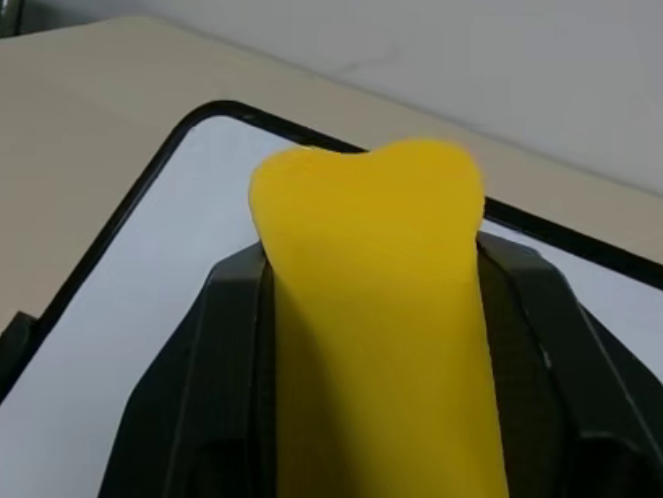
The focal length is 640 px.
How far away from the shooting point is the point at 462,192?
94 mm

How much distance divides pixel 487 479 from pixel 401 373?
0.055 feet

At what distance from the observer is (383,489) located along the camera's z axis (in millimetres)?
85

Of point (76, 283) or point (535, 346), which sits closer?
point (535, 346)

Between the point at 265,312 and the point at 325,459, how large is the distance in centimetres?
2.1

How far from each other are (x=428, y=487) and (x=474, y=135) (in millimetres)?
545

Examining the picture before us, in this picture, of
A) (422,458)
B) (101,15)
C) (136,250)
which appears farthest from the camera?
(101,15)

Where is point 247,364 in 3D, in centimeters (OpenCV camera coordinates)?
(-0.9, 1.3, 7.1)

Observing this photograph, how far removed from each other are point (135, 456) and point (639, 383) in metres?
0.052

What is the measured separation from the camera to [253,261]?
94 millimetres

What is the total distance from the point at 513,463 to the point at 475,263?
27 millimetres

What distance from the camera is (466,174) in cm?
9.5

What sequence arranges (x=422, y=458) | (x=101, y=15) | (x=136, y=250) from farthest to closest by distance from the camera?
(x=101, y=15) → (x=136, y=250) → (x=422, y=458)

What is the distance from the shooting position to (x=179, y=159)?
0.492 ft

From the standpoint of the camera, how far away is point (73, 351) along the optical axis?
0.458 feet

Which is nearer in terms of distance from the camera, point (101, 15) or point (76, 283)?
point (76, 283)

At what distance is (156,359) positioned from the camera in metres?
0.075

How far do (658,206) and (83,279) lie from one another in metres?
0.505

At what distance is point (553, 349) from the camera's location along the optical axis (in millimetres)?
73

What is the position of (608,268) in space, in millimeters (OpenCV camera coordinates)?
(52, 4, 122)

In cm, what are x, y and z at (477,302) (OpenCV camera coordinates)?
(2.0, 0.7, 9.2)

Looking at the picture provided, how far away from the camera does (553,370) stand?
0.229ft

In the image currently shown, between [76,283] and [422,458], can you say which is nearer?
[422,458]
